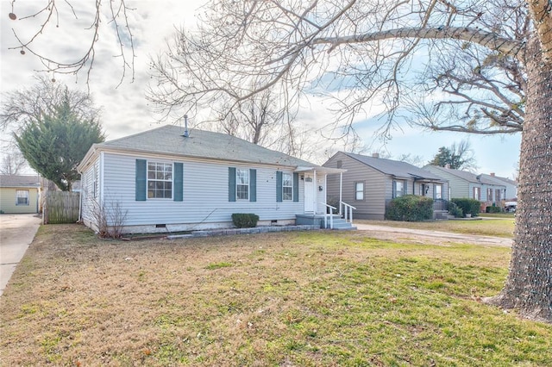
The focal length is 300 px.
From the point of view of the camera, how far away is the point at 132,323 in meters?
3.30

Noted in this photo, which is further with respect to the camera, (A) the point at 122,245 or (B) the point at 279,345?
(A) the point at 122,245

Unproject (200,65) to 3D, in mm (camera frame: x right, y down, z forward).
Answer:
(-1059, -1651, 4270)

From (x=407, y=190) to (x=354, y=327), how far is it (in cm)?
2166

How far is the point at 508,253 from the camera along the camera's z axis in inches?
305

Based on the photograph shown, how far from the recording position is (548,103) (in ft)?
11.6

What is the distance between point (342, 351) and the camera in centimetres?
272

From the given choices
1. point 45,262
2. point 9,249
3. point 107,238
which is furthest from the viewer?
point 107,238

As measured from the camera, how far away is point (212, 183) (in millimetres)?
12391

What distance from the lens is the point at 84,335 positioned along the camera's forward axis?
304 cm

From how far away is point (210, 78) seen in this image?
4.39m

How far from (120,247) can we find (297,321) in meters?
6.49

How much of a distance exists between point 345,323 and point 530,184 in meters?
2.77

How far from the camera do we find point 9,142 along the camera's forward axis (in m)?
25.4

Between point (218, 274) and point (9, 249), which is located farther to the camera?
point (9, 249)

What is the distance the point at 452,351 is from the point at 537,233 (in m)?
1.85

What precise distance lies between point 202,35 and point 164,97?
101cm

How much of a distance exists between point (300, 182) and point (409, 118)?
872 cm

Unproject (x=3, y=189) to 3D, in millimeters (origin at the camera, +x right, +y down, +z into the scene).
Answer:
(-24668, 508, 27594)

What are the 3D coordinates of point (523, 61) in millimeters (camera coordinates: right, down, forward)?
(3269, -1615, 4027)

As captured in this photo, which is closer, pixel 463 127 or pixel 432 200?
pixel 463 127

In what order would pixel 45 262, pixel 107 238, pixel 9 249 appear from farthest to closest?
pixel 107 238 > pixel 9 249 > pixel 45 262

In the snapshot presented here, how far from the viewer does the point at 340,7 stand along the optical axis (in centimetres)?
472
